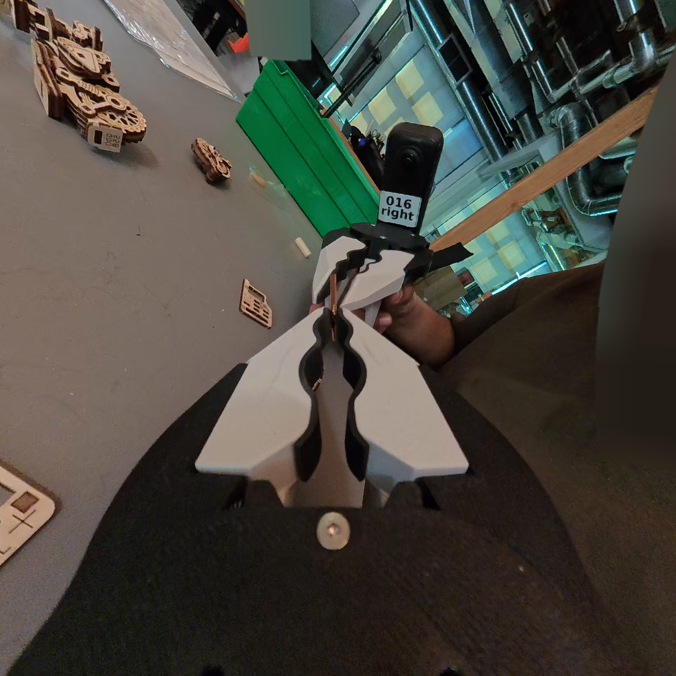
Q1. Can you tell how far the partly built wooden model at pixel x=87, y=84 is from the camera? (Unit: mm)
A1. About 168 mm.

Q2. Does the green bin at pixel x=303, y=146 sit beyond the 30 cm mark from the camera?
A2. Yes.

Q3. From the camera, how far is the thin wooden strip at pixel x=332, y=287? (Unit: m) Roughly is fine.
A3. About 0.16 m.

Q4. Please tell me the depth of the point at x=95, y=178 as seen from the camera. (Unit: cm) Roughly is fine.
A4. About 16 cm.

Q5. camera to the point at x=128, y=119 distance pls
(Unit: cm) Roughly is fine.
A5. About 18 cm.

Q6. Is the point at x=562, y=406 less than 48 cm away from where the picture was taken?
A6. Yes.

